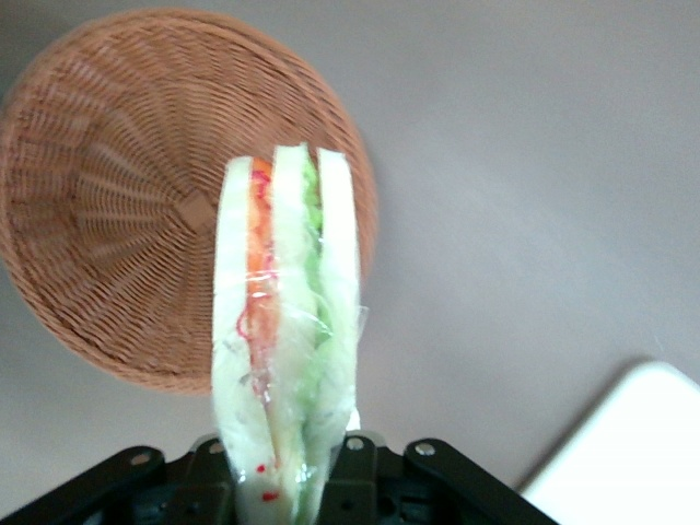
Between the basket @ x=121, y=240 and the spot at pixel x=4, y=346, what's the distance? I need it in centimeters. A rough figure will do. Number only. -> 17
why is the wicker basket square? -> It isn't square, the wicker basket is round.
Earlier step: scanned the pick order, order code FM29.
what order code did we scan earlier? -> The scanned order code was FM29.
The sandwich @ x=286, y=327 — depth? I need it in centimeters. A rough figure will do. Number only. -> 11
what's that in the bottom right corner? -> It's a plain white object with a rounded corner, only partly in view.
Measure the straight-line distance from the spot at pixel x=605, y=416 to the sandwich @ x=286, y=327. I need it in centimeters. A rough figure will do. Number only. -> 44
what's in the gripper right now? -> a wrapped sandwich
